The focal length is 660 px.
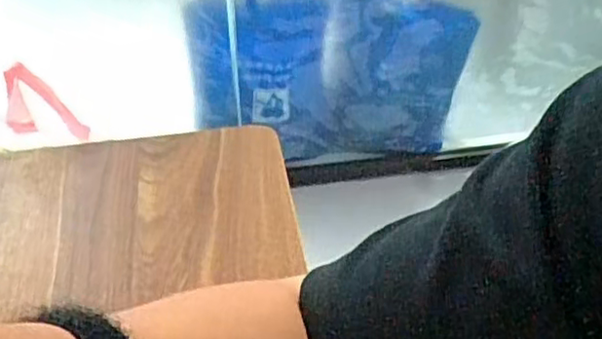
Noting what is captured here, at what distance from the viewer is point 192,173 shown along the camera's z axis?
553mm

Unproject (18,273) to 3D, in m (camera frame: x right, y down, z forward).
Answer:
(-0.200, 0.073, 0.479)

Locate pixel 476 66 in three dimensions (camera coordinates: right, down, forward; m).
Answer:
(0.380, -0.222, 1.411)

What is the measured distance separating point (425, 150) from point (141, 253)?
3.837 ft

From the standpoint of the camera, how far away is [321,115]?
1.449 m

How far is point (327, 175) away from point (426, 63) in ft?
1.154

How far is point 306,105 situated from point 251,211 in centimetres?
90.9

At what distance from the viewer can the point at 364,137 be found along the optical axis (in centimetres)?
152.7

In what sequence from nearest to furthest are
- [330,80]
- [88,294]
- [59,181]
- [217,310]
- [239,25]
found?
1. [217,310]
2. [88,294]
3. [59,181]
4. [239,25]
5. [330,80]

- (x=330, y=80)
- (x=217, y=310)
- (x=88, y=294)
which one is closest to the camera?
(x=217, y=310)

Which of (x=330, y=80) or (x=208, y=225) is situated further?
(x=330, y=80)

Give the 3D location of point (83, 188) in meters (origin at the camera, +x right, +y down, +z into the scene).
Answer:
(-0.175, 0.015, 0.538)

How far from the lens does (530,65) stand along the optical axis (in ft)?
4.630

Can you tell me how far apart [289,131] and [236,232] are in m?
0.961

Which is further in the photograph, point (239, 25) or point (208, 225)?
point (239, 25)

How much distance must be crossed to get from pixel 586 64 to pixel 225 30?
2.610ft

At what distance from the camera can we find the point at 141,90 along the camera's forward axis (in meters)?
1.512

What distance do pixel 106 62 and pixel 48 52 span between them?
0.125m

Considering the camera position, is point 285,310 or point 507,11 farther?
point 507,11

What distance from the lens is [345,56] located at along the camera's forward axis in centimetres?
135.8

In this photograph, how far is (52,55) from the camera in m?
1.436

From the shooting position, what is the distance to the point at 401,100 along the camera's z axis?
1.473 m

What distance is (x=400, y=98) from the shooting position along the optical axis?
1.470 m
